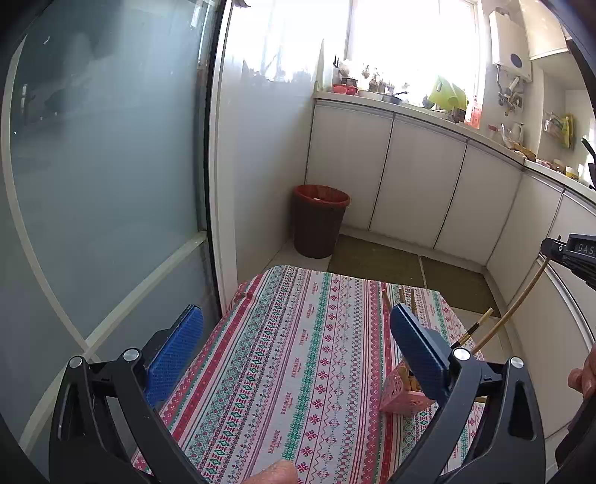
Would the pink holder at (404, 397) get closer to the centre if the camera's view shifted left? No
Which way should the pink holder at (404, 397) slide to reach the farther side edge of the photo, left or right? Left
